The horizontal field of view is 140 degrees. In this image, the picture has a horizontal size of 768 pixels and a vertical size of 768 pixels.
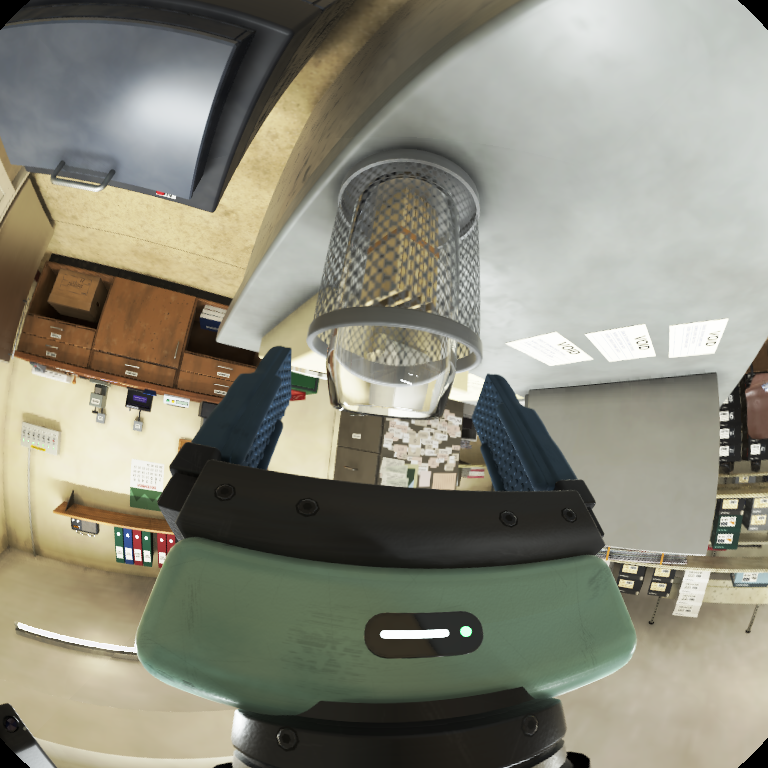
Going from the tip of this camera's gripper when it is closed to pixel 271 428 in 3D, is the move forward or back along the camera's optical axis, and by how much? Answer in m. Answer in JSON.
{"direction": "back", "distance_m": 0.034}

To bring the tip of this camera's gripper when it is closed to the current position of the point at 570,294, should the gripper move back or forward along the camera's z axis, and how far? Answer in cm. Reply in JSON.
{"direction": "forward", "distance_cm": 8.3}

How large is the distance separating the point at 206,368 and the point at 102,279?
1090 mm

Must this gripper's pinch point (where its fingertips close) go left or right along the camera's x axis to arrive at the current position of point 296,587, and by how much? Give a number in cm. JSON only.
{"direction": "left", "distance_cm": 1.6}

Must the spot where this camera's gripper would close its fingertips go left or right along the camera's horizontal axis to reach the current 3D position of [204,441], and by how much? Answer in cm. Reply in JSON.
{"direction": "left", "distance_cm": 5.4}

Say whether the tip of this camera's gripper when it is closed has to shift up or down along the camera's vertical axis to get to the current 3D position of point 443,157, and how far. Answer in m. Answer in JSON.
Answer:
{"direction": "up", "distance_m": 0.113}

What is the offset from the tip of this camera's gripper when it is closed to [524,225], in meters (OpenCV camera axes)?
(0.087, -0.101, 0.014)

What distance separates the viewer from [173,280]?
1799mm

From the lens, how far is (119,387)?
1945 millimetres

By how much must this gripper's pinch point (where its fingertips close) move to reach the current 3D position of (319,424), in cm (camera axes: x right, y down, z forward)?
(-63.8, 39.9, 289.2)

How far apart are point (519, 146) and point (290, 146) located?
103.3cm

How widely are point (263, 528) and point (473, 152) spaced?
0.558 ft

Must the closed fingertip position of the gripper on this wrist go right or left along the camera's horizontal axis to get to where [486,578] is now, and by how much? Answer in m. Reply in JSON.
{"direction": "right", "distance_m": 0.017}

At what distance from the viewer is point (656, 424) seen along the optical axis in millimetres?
403

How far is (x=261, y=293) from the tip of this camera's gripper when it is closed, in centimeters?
23.1

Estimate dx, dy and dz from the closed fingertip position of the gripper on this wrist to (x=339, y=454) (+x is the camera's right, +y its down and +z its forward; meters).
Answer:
(-0.279, 0.439, 1.764)

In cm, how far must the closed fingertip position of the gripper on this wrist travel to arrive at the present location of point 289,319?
24.5

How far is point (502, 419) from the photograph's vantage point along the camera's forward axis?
121mm

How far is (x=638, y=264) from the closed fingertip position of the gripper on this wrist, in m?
0.21

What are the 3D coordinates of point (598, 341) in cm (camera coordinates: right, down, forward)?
(26.2, -5.2, 32.1)
